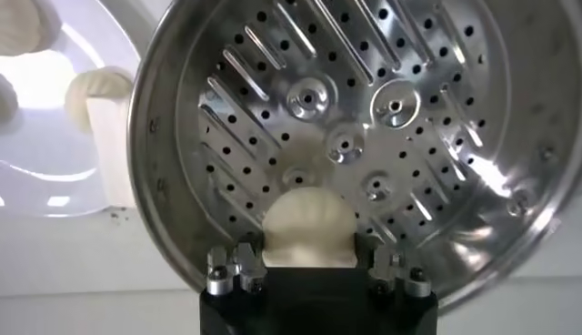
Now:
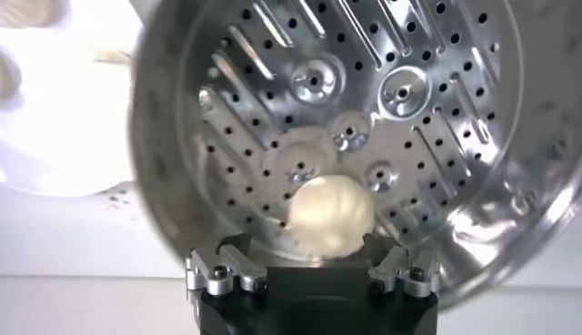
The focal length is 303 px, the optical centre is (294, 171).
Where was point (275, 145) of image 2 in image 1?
[272, 162]
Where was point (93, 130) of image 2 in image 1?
[90, 150]
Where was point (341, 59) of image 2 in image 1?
[333, 77]
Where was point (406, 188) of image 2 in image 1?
[403, 196]
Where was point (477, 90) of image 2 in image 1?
[467, 99]
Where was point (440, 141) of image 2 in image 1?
[433, 150]
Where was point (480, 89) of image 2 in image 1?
[470, 98]
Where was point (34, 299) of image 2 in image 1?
[40, 318]
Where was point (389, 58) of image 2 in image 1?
[380, 74]
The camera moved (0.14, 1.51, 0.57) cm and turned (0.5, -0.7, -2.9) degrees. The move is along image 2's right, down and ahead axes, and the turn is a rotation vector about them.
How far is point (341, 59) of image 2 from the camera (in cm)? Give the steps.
In image 1: (333, 77)
Lens distortion: small
Without the rotation = (333, 77) rotated by (-0.5, 0.7, 2.9) degrees = (341, 82)
Disparity in y = 82 - 59 = 23 px
Pixels from centre = 82 - 171 = -89 px
Depth = (focal length * move down - pixels from centre * move ahead) / disparity = (303 * 1.51 - (-89) * 0.57) / 23 = (457.53 - (-50.73)) / 23 = 508.26 / 23 = 22.1 cm
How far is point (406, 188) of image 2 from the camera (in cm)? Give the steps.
In image 1: (403, 196)
Lens distortion: small
Without the rotation = (403, 196) rotated by (-0.5, 0.7, 2.9) degrees = (406, 204)
Disparity in y = 204 - 188 = 16 px
Pixels from centre = 204 - 171 = 33 px
Depth = (focal length * move down - pixels from centre * move ahead) / disparity = (303 * 1.51 - 33 * 0.57) / 16 = (457.53 - 18.81) / 16 = 438.72 / 16 = 27.4 cm
